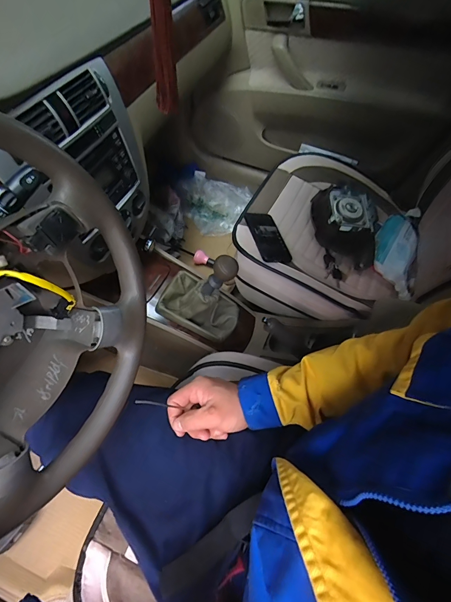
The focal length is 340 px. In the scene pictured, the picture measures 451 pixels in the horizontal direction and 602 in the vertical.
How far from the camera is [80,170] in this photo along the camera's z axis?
332 mm

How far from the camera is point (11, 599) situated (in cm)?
65.7

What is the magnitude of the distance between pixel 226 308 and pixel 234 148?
27.30 inches

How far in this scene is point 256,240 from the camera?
820 millimetres

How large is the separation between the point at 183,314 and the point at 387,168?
0.858 meters

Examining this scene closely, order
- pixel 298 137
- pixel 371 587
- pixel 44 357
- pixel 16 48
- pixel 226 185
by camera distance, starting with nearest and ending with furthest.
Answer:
pixel 371 587, pixel 44 357, pixel 16 48, pixel 298 137, pixel 226 185

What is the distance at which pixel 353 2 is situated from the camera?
0.780m

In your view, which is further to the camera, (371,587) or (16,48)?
(16,48)

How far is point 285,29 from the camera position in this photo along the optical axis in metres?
0.920

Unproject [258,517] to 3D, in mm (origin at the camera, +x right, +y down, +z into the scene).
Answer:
(29, 189, 297)

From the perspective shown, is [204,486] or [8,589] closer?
[204,486]

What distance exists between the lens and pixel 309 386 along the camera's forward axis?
1.494ft

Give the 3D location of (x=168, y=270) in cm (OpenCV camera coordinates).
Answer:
(-14.1, -7.6, 84.4)

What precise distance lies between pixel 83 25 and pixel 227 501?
81.4cm

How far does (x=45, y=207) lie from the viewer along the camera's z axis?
0.330 metres

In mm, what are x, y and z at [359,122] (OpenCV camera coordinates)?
(366, -487, 926)

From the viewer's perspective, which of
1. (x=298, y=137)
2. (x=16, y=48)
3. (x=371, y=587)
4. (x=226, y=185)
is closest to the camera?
(x=371, y=587)

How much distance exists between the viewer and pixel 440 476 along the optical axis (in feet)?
0.624

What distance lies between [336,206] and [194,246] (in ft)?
1.650

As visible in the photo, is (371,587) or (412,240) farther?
(412,240)

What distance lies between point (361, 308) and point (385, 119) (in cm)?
54.9

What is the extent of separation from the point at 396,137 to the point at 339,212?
351mm

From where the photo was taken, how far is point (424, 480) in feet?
0.639
